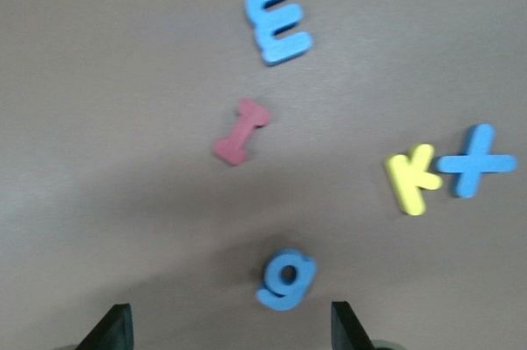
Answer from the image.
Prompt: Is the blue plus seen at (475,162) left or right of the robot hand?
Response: The blue plus seen at (475,162)? right.

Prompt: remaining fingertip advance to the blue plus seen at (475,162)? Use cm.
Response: Approximately 1cm.

